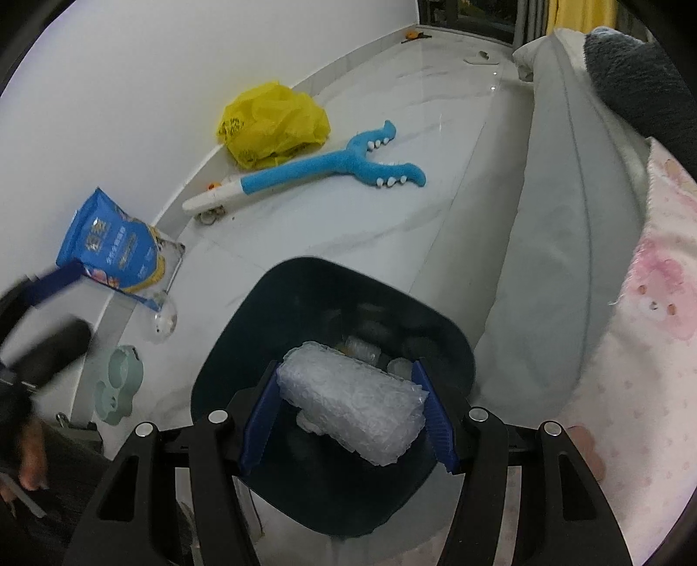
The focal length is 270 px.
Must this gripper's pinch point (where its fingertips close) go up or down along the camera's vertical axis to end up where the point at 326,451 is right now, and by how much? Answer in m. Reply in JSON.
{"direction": "down", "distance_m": 0.222}

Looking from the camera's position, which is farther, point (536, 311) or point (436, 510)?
point (536, 311)

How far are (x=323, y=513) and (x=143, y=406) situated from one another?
659 millimetres

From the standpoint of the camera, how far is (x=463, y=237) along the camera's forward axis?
54.2cm

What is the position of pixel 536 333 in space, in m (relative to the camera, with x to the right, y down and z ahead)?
(0.123, 0.025, 0.142)

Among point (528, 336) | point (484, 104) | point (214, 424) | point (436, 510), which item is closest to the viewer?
point (214, 424)

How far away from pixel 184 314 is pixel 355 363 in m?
0.662

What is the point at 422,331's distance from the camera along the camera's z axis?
0.833 feet

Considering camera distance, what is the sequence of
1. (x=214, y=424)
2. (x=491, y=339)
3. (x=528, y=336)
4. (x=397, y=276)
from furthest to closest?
(x=397, y=276)
(x=491, y=339)
(x=528, y=336)
(x=214, y=424)

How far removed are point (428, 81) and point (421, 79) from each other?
0.037 meters

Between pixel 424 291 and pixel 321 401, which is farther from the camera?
pixel 424 291

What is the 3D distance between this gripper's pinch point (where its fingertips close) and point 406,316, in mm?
135

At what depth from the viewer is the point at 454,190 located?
594mm

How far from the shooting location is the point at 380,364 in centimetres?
46.4

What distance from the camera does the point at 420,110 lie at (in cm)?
74.7

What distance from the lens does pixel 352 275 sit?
24.3cm

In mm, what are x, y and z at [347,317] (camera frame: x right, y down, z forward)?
(0, 33, 379)

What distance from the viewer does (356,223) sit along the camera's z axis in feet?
1.984

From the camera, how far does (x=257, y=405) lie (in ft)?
0.282

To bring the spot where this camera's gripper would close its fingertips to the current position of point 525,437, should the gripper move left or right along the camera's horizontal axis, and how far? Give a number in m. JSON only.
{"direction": "right", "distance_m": 0.057}

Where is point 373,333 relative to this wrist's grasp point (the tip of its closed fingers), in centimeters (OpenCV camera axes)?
(3.8, 2.5, 28.6)

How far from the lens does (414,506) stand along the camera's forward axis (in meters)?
0.144

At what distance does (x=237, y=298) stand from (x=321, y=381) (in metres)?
0.553

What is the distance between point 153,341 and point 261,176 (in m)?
0.545

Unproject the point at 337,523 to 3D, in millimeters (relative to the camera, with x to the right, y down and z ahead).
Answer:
(-9, 197, 168)

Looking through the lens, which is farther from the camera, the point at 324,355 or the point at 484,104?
the point at 484,104

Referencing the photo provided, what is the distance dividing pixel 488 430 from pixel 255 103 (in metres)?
0.887
